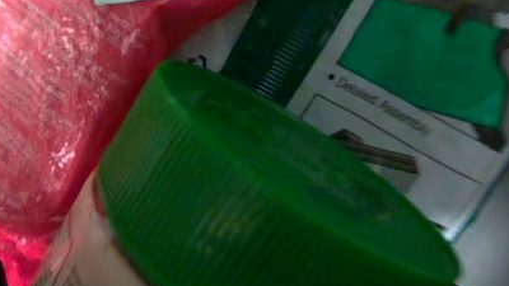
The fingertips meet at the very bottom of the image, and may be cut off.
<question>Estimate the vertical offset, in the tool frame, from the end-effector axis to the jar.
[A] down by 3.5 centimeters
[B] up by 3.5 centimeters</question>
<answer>B</answer>
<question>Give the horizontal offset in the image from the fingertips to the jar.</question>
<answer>Right by 0.7 centimeters.</answer>
